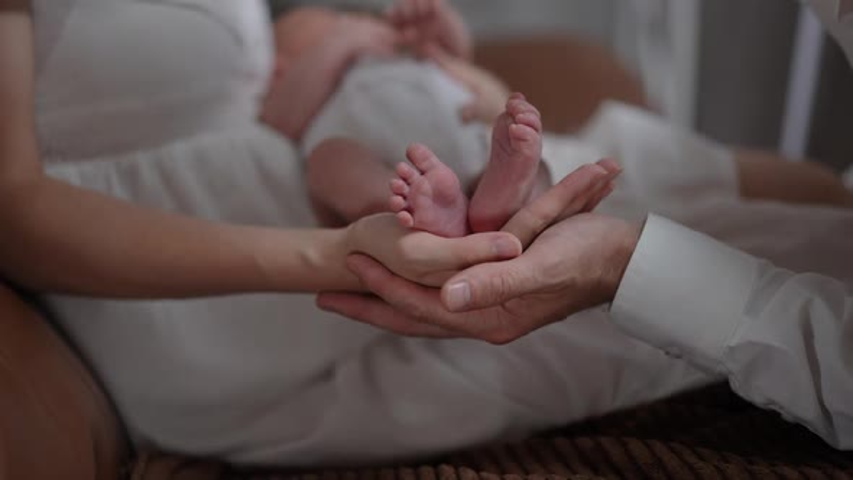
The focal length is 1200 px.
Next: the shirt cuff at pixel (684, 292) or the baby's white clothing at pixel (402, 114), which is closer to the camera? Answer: the shirt cuff
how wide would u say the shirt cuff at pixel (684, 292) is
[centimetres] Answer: 8.2 cm
